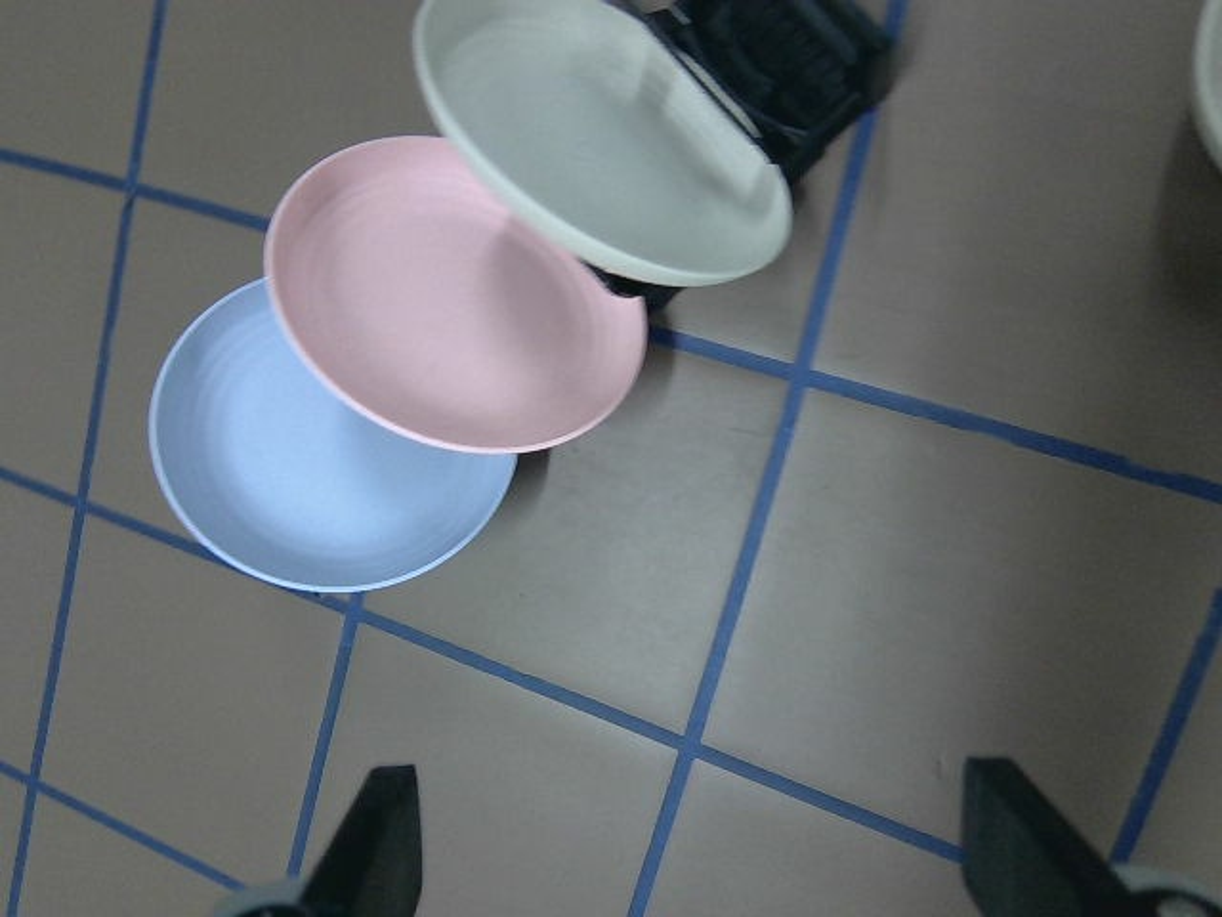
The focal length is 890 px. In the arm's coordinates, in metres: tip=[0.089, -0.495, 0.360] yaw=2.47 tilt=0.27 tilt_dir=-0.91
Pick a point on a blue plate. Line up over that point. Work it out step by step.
Blue plate: pixel (319, 501)
Spot straight below the gripper: (809, 527)
Error right in the image ≈ -0.287 m
Error up in the image ≈ 0.019 m
Image right, in the arm's axes = (cos(yaw), sin(yaw)) = (cos(2.47), sin(2.47)) = (-0.783, 0.622)
Image up, in the arm's axes = (-sin(yaw), cos(yaw)) = (-0.622, -0.783)
Move = error right × image right + error up × image up = -0.287 × (-0.783, 0.622) + 0.019 × (-0.622, -0.783) = (0.213, -0.193) m
Goal = tip + move = (0.089, -0.495) + (0.213, -0.193) = (0.302, -0.688) m
Distance to move = √(0.213² + (-0.193)²) = 0.287 m
Lined up already (within 0.02 m)? 0.287 ≥ 0.02, so no
